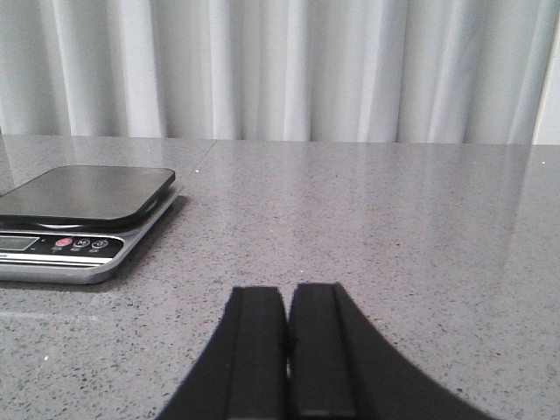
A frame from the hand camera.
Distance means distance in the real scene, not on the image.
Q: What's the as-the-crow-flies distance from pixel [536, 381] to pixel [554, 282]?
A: 12.7 cm
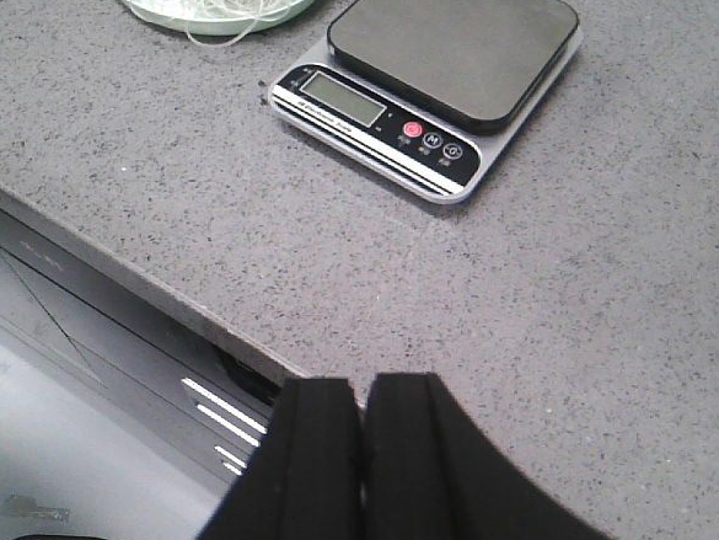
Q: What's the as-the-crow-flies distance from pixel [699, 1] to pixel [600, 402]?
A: 38.3 cm
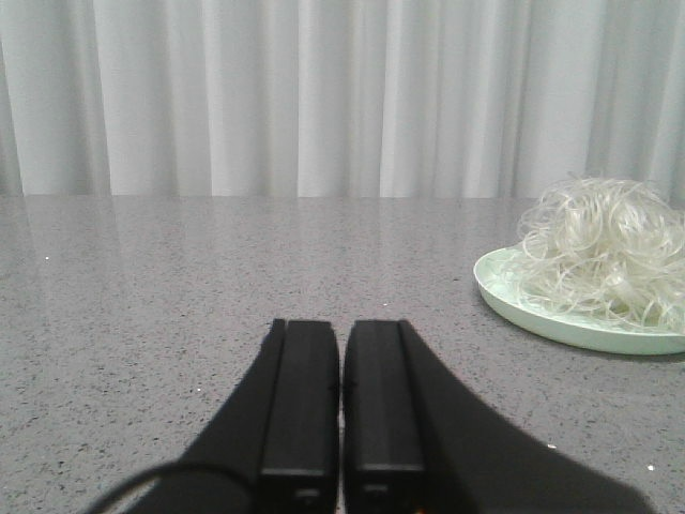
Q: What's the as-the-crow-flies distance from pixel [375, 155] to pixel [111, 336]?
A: 50.7 cm
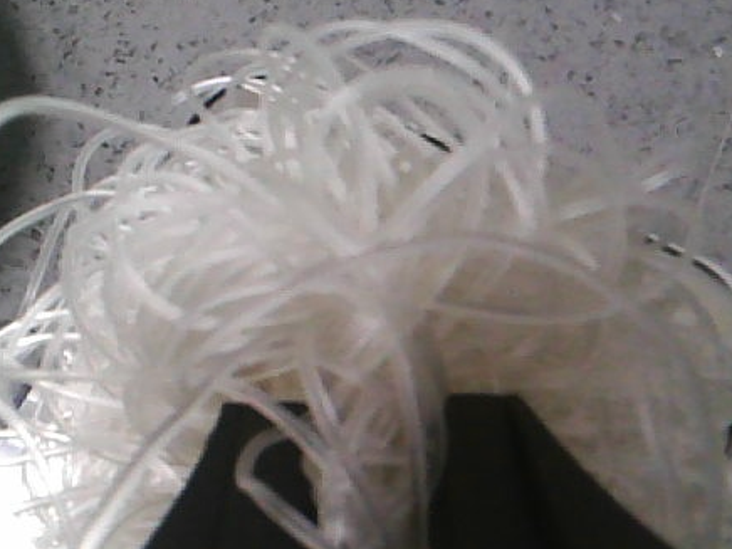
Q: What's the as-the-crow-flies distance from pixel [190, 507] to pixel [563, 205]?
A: 7.7 cm
